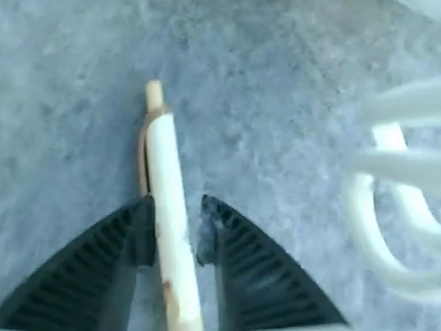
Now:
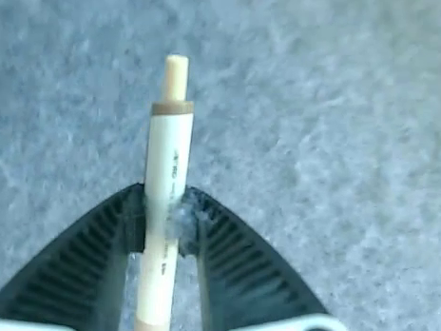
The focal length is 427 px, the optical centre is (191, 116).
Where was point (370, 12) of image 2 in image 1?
out of view
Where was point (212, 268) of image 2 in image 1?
on the gripper
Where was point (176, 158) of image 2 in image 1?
moved
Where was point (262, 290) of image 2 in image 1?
on the gripper
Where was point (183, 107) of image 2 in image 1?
moved
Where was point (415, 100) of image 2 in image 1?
out of view
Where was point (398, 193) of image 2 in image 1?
out of view
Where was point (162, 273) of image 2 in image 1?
moved
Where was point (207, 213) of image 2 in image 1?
on the gripper
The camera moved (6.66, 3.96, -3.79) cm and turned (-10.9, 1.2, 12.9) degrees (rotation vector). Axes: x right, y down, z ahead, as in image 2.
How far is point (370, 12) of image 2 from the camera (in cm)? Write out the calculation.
Match in image 1: out of view, so can't triangulate
Estimated depth ≈ 21.2 cm
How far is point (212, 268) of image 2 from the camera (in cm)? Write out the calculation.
Match in image 1: it moves with the camera, so can't triangulate
Estimated depth ≈ 9.6 cm
